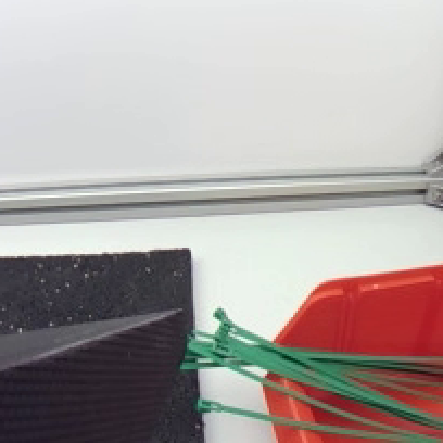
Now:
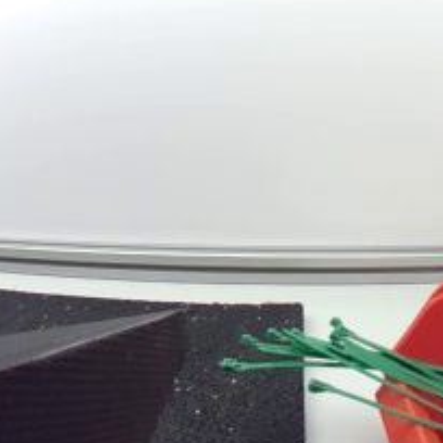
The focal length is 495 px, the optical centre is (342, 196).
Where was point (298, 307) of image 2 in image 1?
[186, 253]
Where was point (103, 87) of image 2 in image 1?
out of view
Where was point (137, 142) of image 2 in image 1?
[13, 82]
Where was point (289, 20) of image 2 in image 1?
out of view
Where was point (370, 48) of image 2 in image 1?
out of view
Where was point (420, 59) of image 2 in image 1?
out of view
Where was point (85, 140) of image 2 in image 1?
out of view
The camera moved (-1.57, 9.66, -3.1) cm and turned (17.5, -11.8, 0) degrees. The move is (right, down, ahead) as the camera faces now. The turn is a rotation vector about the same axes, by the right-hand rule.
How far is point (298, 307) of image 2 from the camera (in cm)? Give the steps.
Match in image 1: (186, 253)
Lens distortion: too large to triangulate
Depth ≈ 52.0 cm
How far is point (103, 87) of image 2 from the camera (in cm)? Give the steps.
Match in image 1: out of view, so can't triangulate
Depth ≈ 57.4 cm
